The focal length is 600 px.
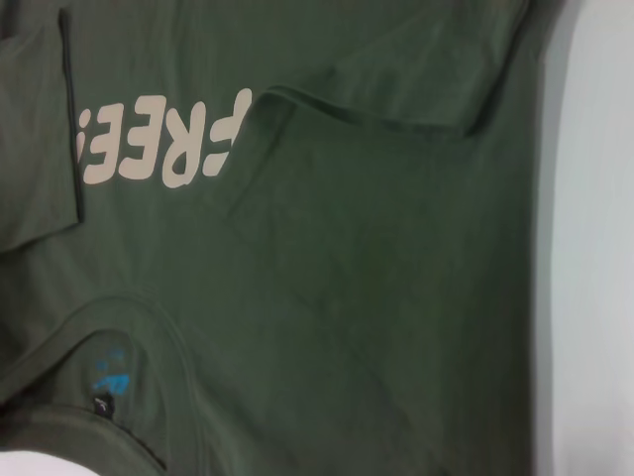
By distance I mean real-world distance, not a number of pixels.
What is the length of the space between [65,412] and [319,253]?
0.210m

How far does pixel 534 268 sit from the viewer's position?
0.220 metres

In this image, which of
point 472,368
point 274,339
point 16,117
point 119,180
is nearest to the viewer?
point 472,368

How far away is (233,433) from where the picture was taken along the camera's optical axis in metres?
0.290

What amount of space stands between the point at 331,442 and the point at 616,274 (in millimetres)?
132

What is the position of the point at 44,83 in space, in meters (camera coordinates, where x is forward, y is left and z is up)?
(0.460, 0.212, 0.119)

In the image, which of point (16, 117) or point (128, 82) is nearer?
point (128, 82)

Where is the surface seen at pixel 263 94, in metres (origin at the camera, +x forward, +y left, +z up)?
(0.292, 0.029, 0.071)

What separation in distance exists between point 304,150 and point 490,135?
3.73 inches

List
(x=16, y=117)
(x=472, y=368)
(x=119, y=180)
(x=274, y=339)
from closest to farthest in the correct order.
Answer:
(x=472, y=368) → (x=274, y=339) → (x=119, y=180) → (x=16, y=117)

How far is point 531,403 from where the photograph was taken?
0.700ft

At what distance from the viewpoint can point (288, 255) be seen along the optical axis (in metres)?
0.290

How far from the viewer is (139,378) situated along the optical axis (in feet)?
1.122

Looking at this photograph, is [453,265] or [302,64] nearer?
[453,265]

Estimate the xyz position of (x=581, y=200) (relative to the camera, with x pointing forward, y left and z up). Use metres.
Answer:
(0.214, -0.091, 0.014)

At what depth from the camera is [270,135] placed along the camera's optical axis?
307mm

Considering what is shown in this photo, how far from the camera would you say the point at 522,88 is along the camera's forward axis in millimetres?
231

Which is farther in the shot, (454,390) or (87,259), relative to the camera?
(87,259)

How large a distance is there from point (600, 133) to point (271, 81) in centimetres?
16.9

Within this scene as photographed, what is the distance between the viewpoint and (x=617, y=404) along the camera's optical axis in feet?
0.649

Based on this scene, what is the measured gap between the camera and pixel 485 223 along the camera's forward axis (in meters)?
0.231

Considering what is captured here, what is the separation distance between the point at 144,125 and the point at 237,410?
0.191 metres

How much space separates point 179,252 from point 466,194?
0.172 metres
